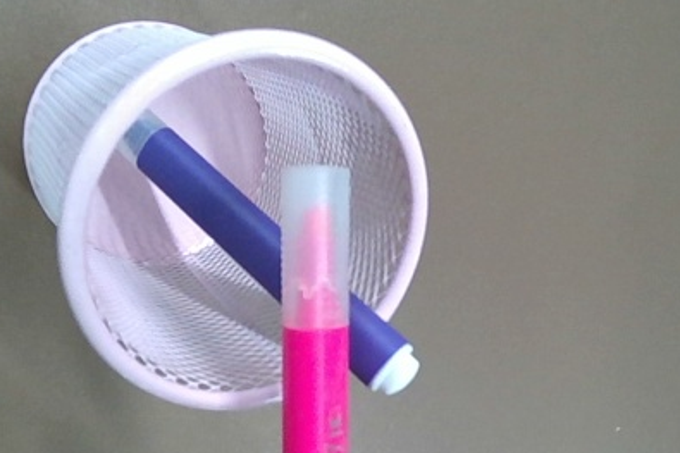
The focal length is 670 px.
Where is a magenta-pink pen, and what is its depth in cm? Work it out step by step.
Location: (317, 188)
Opposite edges: (283, 439), (348, 439)
Size in pixels = 348 − 283 = 65 px
Real size ≈ 1.4 cm
Depth = focal length × real size ÷ size in pixels = 670 × 1.4 ÷ 65 = 14.4 cm
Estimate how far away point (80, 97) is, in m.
0.17
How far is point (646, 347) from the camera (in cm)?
45.9
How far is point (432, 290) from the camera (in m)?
0.33
